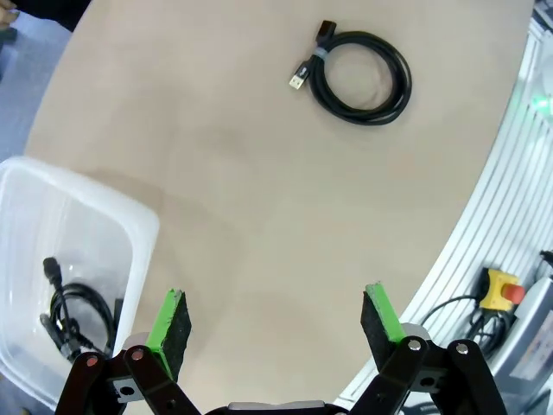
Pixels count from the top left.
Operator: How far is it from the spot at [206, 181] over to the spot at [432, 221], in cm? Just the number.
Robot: 29.7
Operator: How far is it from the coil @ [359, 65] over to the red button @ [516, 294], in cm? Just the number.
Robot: 51.5
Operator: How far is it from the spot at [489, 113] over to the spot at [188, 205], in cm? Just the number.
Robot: 43.3
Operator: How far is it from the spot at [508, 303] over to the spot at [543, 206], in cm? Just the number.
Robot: 25.5
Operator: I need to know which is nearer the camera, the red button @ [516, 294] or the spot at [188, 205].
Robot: spot at [188, 205]
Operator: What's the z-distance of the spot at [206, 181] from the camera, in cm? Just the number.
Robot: 36.8
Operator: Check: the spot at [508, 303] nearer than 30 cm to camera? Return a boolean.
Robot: false
